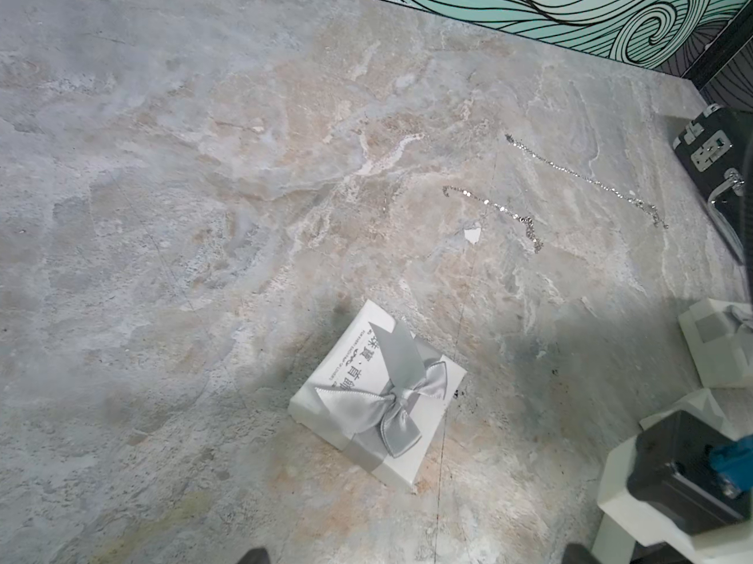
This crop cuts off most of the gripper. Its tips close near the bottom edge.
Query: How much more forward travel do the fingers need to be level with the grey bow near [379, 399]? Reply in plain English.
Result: Ignoring sideways offset, the grey bow near [379, 399] is ahead of the fingertips along the gripper's pointing direction by 10.7 cm.
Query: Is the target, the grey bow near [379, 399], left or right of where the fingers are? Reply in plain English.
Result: To line up with the grey bow near [379, 399], the gripper must shift left.
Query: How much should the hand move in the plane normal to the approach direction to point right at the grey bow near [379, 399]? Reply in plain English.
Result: The in-plane displacement from the gripper axis to the grey bow near [379, 399] amounts to 1.9 cm left and 3.1 cm down.
